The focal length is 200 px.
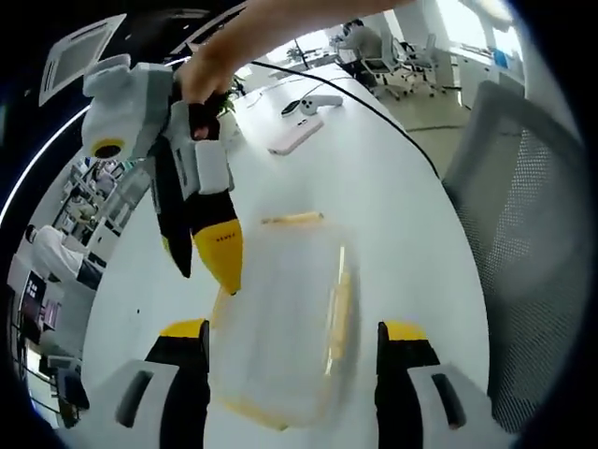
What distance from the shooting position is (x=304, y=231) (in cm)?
27.3

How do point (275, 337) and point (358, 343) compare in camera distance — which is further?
point (275, 337)

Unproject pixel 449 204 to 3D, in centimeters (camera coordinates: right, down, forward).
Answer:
(20.7, -3.7, 20.5)

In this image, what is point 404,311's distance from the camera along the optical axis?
0.165 metres

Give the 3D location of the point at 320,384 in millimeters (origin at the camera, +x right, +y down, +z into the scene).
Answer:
(24, 151, 152)

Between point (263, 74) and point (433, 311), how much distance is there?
5.052 meters

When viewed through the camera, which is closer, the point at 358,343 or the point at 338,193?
the point at 358,343

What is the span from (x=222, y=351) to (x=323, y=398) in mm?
139

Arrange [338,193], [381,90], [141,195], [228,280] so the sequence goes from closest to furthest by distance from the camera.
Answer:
[228,280]
[338,193]
[141,195]
[381,90]

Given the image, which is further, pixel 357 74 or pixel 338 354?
pixel 357 74

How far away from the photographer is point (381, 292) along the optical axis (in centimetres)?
18.7

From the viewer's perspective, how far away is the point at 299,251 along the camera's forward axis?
257 mm

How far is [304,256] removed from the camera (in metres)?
0.250

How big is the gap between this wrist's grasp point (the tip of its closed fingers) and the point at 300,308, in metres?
0.094

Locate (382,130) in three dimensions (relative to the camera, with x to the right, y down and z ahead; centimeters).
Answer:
(18.3, -21.3, 34.9)

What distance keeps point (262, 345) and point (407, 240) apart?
208 mm

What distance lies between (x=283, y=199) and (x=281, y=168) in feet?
0.318

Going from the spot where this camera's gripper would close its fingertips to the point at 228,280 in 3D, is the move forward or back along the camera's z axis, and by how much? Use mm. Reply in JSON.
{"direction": "back", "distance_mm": 21}

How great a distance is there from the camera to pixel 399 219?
0.740 feet

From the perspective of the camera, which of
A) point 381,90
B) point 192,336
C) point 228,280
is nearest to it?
point 192,336

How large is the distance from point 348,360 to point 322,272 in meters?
0.105

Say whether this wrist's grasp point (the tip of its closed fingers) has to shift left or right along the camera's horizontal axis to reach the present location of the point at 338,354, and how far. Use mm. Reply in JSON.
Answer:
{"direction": "right", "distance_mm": 45}

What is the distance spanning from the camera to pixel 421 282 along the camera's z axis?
6.80 inches

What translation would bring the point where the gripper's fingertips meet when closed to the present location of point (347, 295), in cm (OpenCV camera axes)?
(5.7, 1.7, 7.6)

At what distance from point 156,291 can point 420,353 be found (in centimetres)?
44.8

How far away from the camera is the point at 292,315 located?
0.209m

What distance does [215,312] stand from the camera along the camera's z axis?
24.1cm
